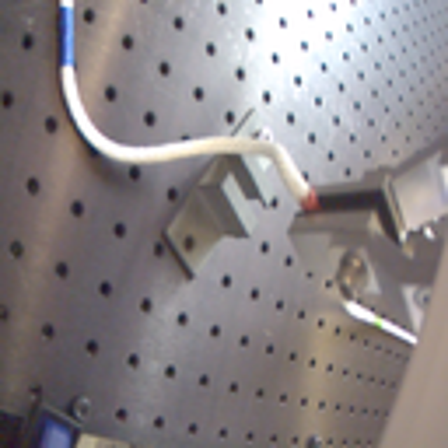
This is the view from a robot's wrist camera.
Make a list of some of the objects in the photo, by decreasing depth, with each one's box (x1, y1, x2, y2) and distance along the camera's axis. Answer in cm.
- white cable: [343, 301, 416, 346], 30.7 cm
- gray metal bracket: [164, 112, 273, 276], 20.8 cm
- white cable: [60, 0, 315, 210], 17.2 cm

